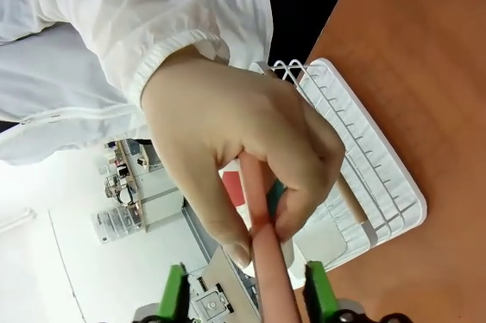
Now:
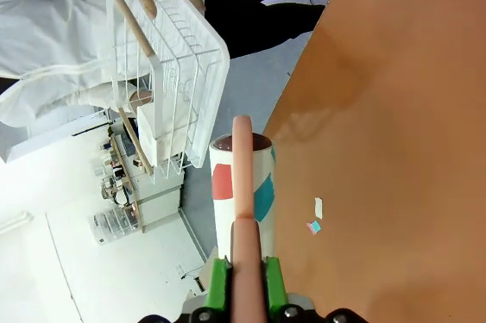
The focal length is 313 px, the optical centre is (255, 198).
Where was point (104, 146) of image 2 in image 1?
[109, 145]
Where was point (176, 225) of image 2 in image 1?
[179, 224]
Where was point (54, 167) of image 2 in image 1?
[58, 165]
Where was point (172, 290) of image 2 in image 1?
hidden
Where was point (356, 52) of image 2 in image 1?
[368, 48]
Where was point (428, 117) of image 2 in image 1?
[441, 114]
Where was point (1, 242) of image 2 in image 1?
[3, 239]
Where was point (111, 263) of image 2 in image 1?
[114, 262]
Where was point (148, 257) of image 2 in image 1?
[151, 256]
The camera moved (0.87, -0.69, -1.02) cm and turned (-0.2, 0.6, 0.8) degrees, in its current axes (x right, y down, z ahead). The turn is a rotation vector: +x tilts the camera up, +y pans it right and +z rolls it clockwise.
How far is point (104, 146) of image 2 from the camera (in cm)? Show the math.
Match in image 1: (109, 145)
Lens distortion: too large to triangulate
Depth ~ 462.3 cm
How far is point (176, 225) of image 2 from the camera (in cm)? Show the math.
Match in image 1: (179, 224)
Lens distortion: small
Without the rotation = (179, 224) rotated by (0.2, -0.6, -0.8) degrees = (176, 224)
Shift in y = 224 - 225 = -1 px, too small to triangulate
Depth ~ 543.6 cm
